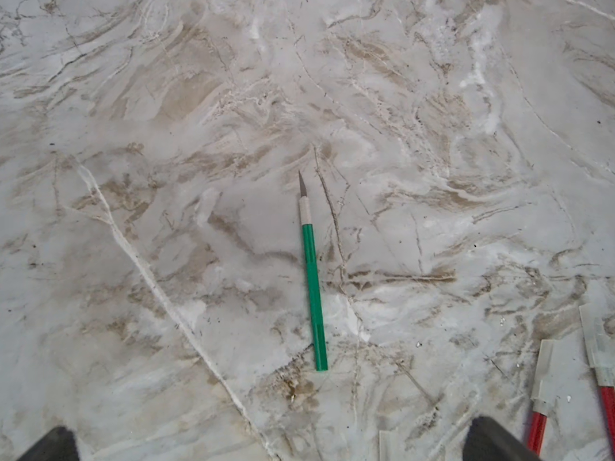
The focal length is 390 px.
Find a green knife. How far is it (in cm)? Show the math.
Pixel: (303, 202)
Endpoints: (302, 177), (322, 370)
Size in pixels = √((322 − 302)² + (370 − 177)²) = 194 px
True size ≈ 12.9 cm
Depth = focal length × true size ÷ size in pixels = 390 × 12.9 ÷ 194 = 25.9 cm
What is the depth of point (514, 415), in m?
0.252
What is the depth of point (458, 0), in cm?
37.5
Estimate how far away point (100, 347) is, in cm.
25.0
